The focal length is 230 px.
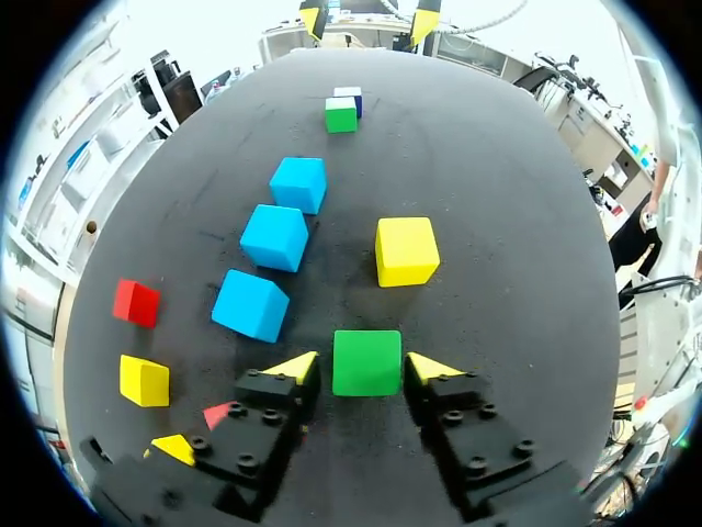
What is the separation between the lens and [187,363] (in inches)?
4.59

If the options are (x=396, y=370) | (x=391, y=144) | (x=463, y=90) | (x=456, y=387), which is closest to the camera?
(x=456, y=387)

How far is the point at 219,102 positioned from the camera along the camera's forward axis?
278 mm

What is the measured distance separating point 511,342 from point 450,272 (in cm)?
6.6

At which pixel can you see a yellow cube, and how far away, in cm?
[406,251], 11.8 cm

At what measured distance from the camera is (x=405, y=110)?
236 millimetres

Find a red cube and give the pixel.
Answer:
[136, 302]

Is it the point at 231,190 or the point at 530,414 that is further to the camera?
the point at 231,190

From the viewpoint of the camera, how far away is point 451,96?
270mm

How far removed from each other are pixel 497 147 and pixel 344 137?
17.9 centimetres

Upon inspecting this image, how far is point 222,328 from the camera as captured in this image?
5.08 inches

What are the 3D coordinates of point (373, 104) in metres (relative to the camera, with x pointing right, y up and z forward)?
(0.015, 0.208, 0.241)

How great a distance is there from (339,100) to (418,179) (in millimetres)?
121

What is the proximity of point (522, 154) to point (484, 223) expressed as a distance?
160 mm

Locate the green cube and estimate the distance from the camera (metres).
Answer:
[366,362], 0.092 metres

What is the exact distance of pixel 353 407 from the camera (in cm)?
11.3

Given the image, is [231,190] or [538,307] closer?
[538,307]

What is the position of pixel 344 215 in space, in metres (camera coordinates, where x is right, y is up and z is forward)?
(-0.012, 0.038, 0.165)

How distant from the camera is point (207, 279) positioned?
0.143 metres

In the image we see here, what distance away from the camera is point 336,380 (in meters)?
0.088
